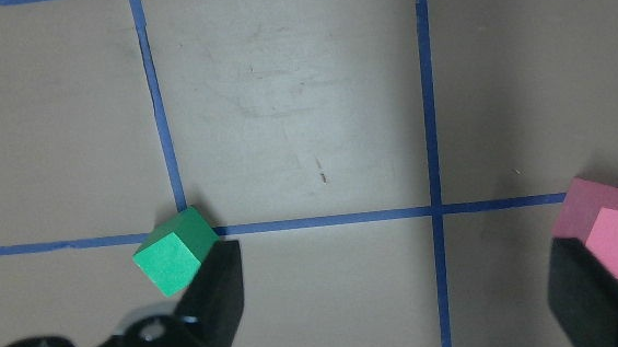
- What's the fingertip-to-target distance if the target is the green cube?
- 13.2 in
